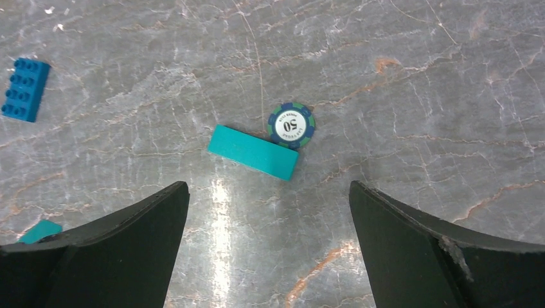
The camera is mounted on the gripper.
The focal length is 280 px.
Operator: Is the spot at [149, 205] nearer to the camera than the spot at [520, 54], or the other way round?
(A) the spot at [149, 205]
(B) the spot at [520, 54]
Robot: (A) the spot at [149, 205]
Operator: Does the spot at [99, 31] fall at a range of less than 40 cm from the camera?
(A) No
(B) Yes
Robot: (B) Yes
Operator: I'm trying to figure out if the spot at [57, 119] or the spot at [326, 48] is closer to the camera. Which?
(A) the spot at [57, 119]
(B) the spot at [326, 48]
Robot: (B) the spot at [326, 48]
Operator: Estimate how far from the lens the spot at [206, 146] is.
(A) 25.2 cm
(B) 13.5 cm
Robot: (A) 25.2 cm
Operator: How far is the spot at [520, 54] away from the spot at [522, 102]?
(A) 3.8 cm
(B) 2.5 cm
Robot: (A) 3.8 cm
